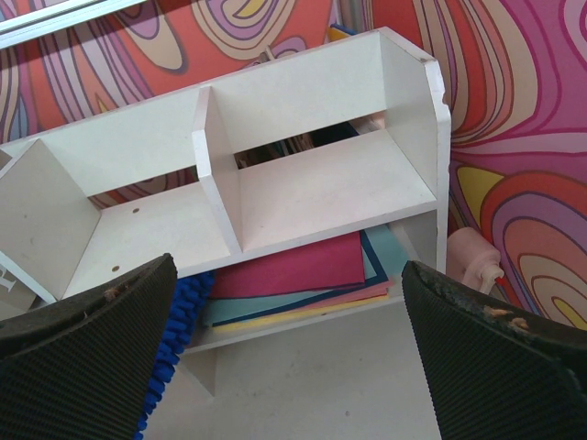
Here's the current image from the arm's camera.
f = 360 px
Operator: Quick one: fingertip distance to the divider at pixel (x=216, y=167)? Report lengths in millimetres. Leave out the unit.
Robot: 177
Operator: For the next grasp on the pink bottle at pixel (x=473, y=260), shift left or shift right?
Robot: right
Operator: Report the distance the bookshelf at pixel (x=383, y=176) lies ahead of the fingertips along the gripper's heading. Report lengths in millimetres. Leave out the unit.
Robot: 189
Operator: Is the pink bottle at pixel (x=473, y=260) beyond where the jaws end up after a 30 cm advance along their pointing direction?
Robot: no
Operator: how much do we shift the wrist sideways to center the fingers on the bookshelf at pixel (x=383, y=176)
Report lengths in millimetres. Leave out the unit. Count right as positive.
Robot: 92
